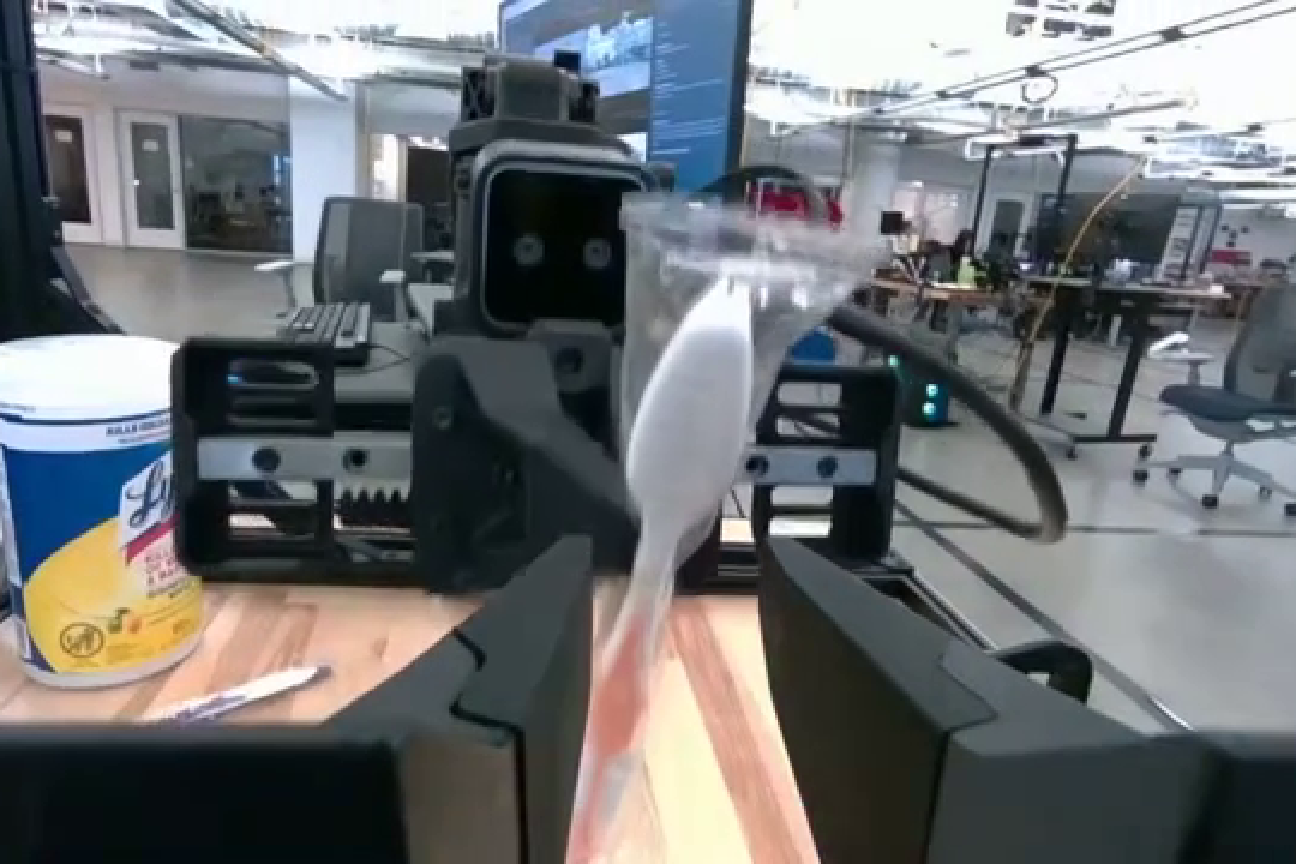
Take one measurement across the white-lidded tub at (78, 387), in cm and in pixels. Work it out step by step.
Real span ≈ 21.9 cm
Edges: (74, 336), (112, 682)
Span in pixels = √((112 − 74)² + (682 − 336)²) = 348 px
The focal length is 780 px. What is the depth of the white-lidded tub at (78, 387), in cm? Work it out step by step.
Depth = focal length × real span / span in pixels = 780 × 21.9 / 348 = 49.1 cm
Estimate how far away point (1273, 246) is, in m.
4.960
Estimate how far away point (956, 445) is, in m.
4.430
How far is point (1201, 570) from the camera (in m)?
3.064
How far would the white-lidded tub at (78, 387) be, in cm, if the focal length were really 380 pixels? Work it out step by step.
Depth = focal length × real span / span in pixels = 380 × 21.9 / 348 = 23.9 cm
